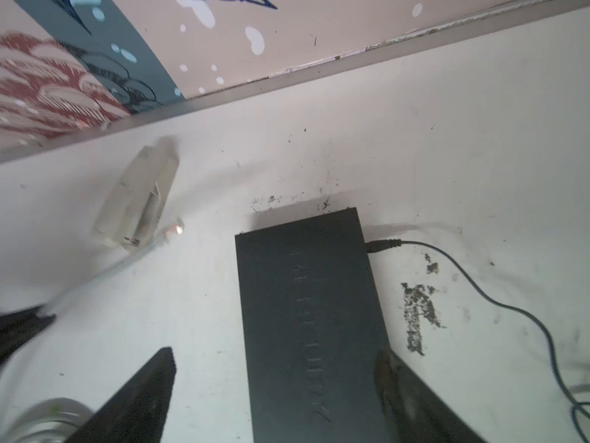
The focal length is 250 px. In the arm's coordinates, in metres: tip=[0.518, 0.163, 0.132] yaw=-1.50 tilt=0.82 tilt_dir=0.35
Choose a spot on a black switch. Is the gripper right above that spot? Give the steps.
Black switch: at (306, 326)
Where the gripper would land: (309, 332)
Offset right in the picture ≈ -0.002 m
Offset up in the picture ≈ 0.003 m
Picture right, in the arm's axes = (cos(yaw), sin(yaw)) = (cos(-1.50), sin(-1.50)) = (0.071, -0.997)
Picture up, in the arm's axes = (-sin(yaw), cos(yaw)) = (0.997, 0.071)
Move = offset right × picture right + offset up × picture up = -0.002 × (0.071, -0.997) + 0.003 × (0.997, 0.071) = (0.003, 0.002) m
Goal = tip + move = (0.518, 0.163) + (0.003, 0.002) = (0.521, 0.165) m
Distance to move = √(0.003² + 0.002²) = 0.004 m
Lined up (within 0.02 m)? 0.004 < 0.02, so yes
